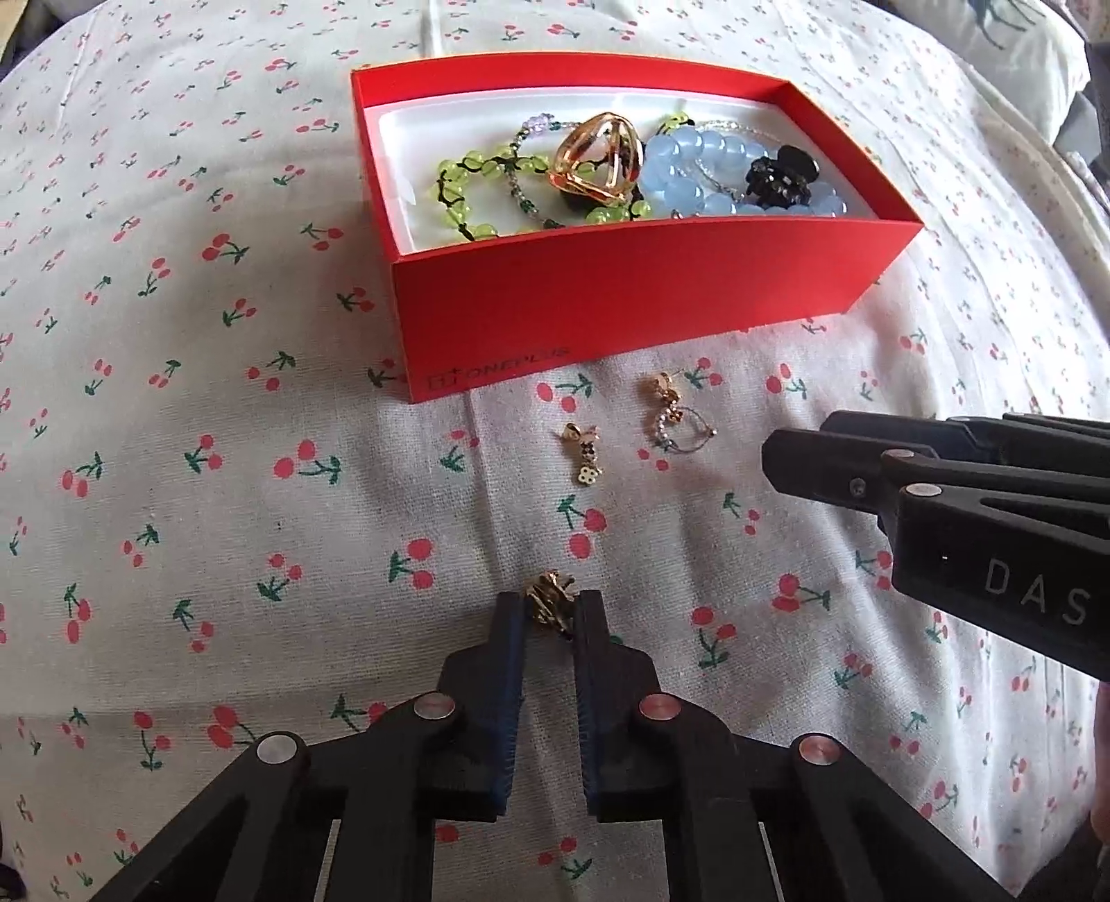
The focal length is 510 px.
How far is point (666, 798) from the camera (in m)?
0.064
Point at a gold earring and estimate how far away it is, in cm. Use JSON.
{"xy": [550, 597], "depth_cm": 12.5}
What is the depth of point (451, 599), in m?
0.122
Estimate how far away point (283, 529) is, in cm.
12.0
